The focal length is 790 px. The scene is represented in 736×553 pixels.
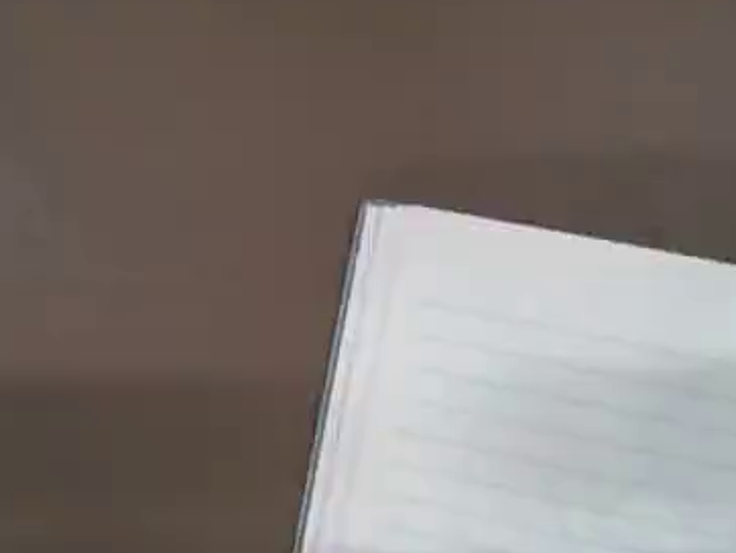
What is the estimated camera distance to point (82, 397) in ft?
0.67

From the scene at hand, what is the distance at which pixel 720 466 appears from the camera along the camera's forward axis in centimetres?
18.9

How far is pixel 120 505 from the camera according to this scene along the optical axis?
20.2 centimetres

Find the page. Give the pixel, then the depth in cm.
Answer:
(649, 452), 19.0 cm

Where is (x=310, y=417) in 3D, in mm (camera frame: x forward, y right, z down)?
(201, -15, 36)

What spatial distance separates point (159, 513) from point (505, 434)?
0.298 ft

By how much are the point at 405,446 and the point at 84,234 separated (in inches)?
3.85

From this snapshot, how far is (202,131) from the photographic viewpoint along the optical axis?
20.6cm

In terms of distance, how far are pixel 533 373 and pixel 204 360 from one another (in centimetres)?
8.3

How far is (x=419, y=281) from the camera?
0.645 feet

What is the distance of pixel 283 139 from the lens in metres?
0.20

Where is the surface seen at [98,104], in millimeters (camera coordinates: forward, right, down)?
(207, -68, -43)

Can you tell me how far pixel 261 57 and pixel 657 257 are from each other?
4.36 inches

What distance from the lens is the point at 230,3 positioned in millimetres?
207

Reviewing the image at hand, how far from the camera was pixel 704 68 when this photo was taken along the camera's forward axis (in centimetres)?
20.2
